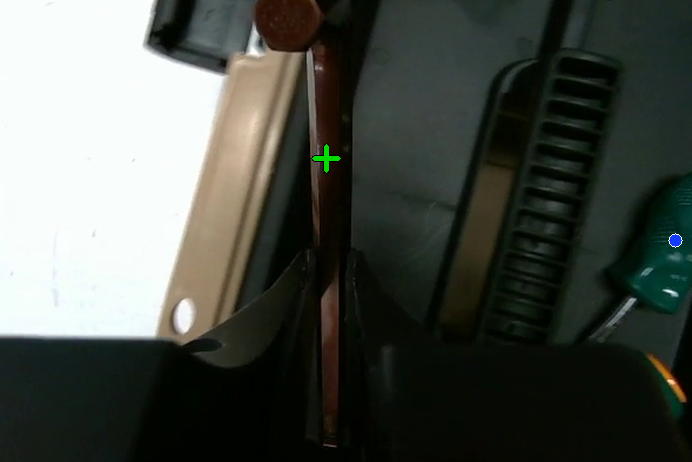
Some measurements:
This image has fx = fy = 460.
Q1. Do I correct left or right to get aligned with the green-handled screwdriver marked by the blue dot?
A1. right

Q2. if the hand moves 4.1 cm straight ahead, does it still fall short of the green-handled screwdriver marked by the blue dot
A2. no

